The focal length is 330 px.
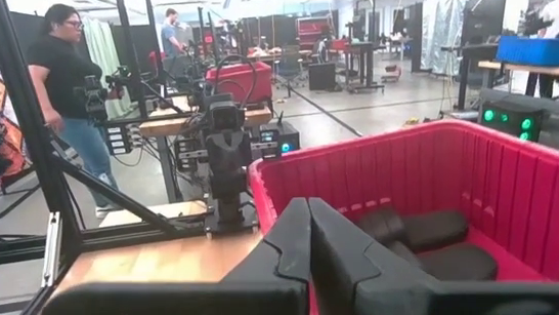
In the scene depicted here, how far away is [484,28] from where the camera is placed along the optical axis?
4.145 meters

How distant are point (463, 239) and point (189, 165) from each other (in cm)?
53.0

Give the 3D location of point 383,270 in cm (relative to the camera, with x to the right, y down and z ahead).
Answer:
(1.9, 2.1, 6.1)

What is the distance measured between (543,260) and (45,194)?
926mm

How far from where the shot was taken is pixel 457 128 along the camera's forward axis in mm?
658

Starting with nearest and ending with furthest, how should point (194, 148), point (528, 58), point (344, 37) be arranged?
1. point (194, 148)
2. point (528, 58)
3. point (344, 37)

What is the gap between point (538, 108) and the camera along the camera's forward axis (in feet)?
10.634

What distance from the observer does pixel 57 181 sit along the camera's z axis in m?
0.690

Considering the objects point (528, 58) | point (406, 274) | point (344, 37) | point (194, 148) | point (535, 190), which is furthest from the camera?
point (344, 37)

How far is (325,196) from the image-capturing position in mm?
673

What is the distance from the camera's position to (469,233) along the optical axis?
0.639 m

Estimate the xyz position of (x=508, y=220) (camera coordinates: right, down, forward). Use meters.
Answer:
(0.394, 0.108, 0.565)

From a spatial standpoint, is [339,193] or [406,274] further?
[339,193]

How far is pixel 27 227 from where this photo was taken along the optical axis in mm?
2690

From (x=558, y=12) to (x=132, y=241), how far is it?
4.426 meters

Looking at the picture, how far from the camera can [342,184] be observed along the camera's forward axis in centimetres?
67.1

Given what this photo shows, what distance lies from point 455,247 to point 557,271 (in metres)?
0.137

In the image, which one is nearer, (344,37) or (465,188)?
(465,188)

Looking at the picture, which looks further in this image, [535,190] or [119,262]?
[119,262]

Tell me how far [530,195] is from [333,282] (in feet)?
1.905

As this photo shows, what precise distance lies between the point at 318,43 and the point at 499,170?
17.816 feet

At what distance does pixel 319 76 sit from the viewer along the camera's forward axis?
578.8 cm

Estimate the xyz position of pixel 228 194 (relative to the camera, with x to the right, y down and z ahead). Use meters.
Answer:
(-0.116, 0.084, 0.759)
